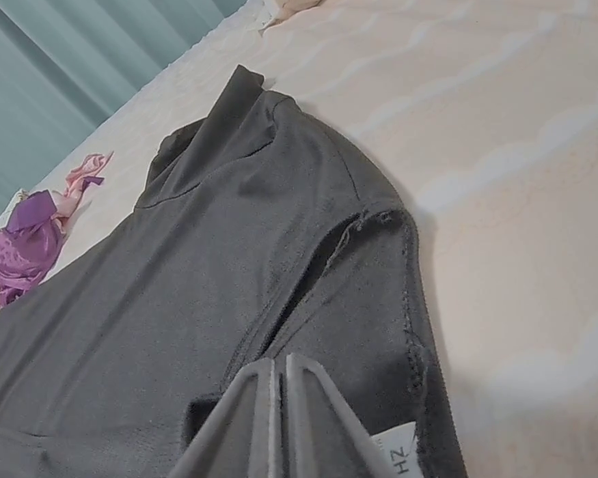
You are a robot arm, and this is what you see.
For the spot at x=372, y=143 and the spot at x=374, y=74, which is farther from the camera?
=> the spot at x=374, y=74
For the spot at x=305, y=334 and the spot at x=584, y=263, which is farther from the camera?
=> the spot at x=305, y=334
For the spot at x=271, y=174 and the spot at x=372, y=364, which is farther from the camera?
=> the spot at x=271, y=174
